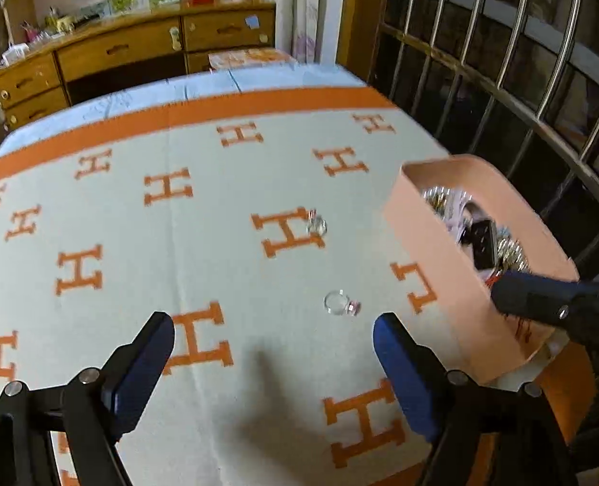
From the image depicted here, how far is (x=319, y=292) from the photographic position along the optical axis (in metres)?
0.199

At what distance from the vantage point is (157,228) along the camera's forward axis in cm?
21.7

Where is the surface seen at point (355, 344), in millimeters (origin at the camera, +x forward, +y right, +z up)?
(178, 37, -64)

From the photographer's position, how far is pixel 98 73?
30.68 inches

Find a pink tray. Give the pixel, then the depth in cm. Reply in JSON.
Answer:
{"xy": [430, 221], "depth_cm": 19.6}

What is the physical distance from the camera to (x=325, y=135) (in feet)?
1.052

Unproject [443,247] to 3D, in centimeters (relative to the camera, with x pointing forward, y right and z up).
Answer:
(18.7, 10.1, -0.3)

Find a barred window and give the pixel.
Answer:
[535, 72]

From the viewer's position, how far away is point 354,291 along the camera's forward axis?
202mm

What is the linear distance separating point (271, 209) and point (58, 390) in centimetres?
20.4

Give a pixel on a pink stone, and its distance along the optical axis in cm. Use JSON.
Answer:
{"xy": [353, 308], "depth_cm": 19.4}

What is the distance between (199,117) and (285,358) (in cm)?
30.1

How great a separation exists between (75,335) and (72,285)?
0.044 m

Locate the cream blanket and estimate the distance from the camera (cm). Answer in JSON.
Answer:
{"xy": [176, 249], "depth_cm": 20.7}

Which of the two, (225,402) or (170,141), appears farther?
(170,141)

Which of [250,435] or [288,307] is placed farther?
[288,307]

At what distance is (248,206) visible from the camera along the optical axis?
0.240 meters

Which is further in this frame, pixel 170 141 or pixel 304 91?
pixel 304 91

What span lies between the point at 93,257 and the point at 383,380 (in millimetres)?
231

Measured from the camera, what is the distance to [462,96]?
0.551m

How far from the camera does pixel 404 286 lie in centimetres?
20.8
